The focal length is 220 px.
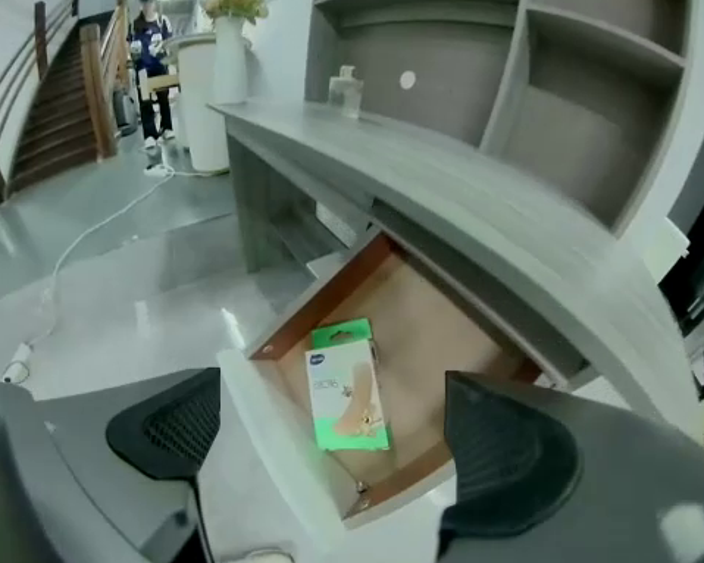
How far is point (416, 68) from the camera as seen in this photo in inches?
16.14

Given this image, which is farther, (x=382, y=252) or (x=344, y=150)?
(x=382, y=252)

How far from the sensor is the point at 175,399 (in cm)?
4.8

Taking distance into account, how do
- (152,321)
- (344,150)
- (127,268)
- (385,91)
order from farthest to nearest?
(152,321)
(127,268)
(385,91)
(344,150)

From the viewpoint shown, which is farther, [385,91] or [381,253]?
[385,91]

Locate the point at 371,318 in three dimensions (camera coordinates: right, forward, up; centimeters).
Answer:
(2.1, 24.3, -4.0)

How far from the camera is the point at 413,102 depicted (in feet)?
1.529

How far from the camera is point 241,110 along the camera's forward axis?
0.321 metres

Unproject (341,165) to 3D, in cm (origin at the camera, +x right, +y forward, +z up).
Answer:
(-0.6, 14.5, 8.2)

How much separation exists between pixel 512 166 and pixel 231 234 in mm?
965

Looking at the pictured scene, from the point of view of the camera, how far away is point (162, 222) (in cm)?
69.3

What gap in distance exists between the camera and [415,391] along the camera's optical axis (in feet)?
0.674

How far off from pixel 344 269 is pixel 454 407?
0.535 ft

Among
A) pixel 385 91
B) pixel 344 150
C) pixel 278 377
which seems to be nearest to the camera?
pixel 344 150

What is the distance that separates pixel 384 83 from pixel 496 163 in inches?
17.66

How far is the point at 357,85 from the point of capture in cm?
33.2

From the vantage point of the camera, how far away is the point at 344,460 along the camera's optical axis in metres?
0.203

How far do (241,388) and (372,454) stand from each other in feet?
0.484

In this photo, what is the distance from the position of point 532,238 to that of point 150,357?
41.65 inches

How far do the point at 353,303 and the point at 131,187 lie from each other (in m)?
1.492

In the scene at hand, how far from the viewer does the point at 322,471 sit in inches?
6.98

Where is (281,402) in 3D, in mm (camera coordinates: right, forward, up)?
(-74, 219, -132)

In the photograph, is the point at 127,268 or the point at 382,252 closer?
the point at 382,252
